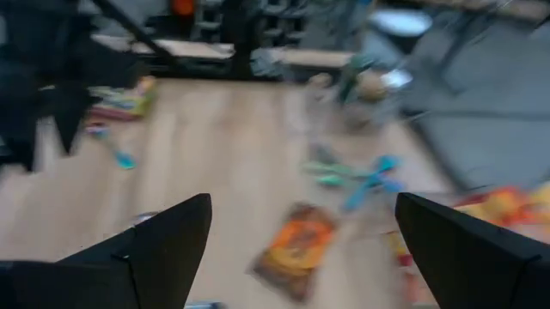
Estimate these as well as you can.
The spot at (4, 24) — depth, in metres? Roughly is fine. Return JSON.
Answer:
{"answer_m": 0.22}
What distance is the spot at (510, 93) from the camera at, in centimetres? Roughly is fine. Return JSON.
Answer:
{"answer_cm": 278}
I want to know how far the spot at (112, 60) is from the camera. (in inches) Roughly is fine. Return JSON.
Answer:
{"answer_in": 10}
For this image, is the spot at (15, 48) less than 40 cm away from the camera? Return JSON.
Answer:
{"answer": true}
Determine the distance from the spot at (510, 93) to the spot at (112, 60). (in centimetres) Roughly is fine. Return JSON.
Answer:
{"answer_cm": 361}
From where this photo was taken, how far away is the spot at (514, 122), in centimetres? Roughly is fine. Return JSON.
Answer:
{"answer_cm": 242}
